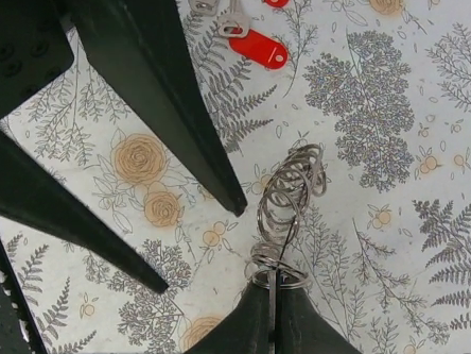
How must the red tag at pixel 265,51 translate in the camera frame (left/right, up/down, forward/back) to arrive where the cloth at pixel 453,94 is?
15.4 cm to the right / 2.8 cm down / 1.5 cm forward
Suppose the fingers open to 1 cm. Is the red tag too wide to slip between them? True or false?
true
